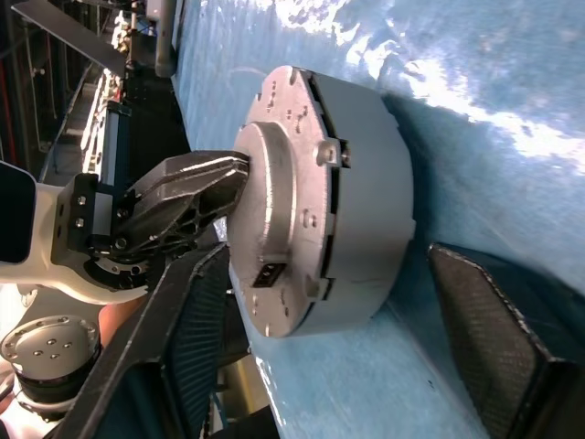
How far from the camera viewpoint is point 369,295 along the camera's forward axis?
9.9 cm

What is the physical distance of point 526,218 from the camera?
78mm

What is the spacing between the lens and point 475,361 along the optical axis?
0.245ft

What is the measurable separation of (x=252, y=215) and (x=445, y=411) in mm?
76

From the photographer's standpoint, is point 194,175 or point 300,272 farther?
point 194,175

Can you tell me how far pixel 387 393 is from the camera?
115 millimetres

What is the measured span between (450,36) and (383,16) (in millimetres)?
35

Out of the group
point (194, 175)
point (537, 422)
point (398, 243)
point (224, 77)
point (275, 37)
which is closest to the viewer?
point (537, 422)

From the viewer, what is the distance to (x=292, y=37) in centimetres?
18.8

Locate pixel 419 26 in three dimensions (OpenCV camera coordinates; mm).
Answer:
(39, -59, 107)

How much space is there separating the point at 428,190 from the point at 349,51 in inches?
2.79

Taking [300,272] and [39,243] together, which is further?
[39,243]

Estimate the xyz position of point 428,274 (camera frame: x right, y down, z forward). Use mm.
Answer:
(38, 15, 100)

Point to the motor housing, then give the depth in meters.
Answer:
(370,184), 0.088 meters

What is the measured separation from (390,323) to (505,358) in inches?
1.94

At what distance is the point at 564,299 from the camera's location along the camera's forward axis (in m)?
0.071

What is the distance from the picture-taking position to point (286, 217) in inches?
3.98

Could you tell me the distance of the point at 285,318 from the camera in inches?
4.19
